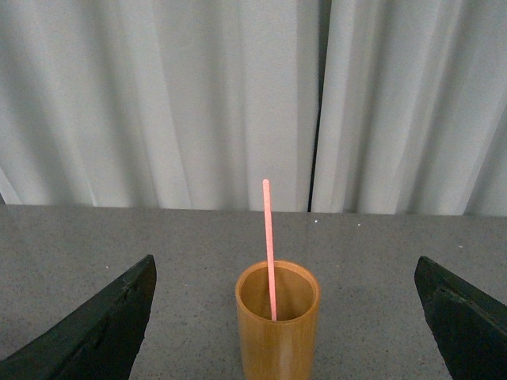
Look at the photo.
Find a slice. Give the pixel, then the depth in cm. I don't see the slice anywhere in the frame.
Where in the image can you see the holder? x=278, y=332
